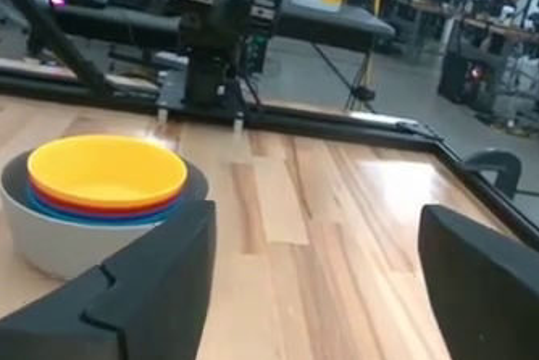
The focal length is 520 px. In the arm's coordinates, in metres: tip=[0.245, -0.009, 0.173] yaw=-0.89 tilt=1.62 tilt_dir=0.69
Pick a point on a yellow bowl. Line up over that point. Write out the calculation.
Yellow bowl: pixel (102, 171)
Going straight down, the gripper lands: below the image
Offset right in the image ~ -0.132 m
Offset up in the image ~ 0.301 m
Image right, in the arm's axes = (cos(yaw), sin(yaw)) = (cos(-0.89), sin(-0.89)) = (0.629, -0.777)
Image up, in the arm's axes = (-sin(yaw), cos(yaw)) = (0.777, 0.629)
Move = offset right * image right + offset up * image up = -0.132 * (0.629, -0.777) + 0.301 * (0.777, 0.629) = (0.151, 0.292) m
Goal = tip + move = (0.245, -0.009) + (0.151, 0.292) = (0.396, 0.283) m
Length of the move = sqrt(0.151**2 + 0.292**2) = 0.329 m
Lined up to begin with (within 0.02 m)? 0.329 >= 0.02, so no
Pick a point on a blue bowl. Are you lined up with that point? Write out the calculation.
Blue bowl: pixel (60, 215)
Going straight down, the gripper lands: below the image
Offset right in the image ~ -0.135 m
Offset up in the image ~ 0.220 m
Image right, in the arm's axes = (cos(yaw), sin(yaw)) = (cos(-0.89), sin(-0.89)) = (0.629, -0.777)
Image up, in the arm's axes = (-sin(yaw), cos(yaw)) = (0.777, 0.629)
Move = offset right * image right + offset up * image up = -0.135 * (0.629, -0.777) + 0.220 * (0.777, 0.629) = (0.086, 0.243) m
Goal = tip + move = (0.245, -0.009) + (0.086, 0.243) = (0.331, 0.234) m
Length of the move = sqrt(0.086**2 + 0.243**2) = 0.258 m
Lined up (within 0.02 m)? 0.258 >= 0.02, so no
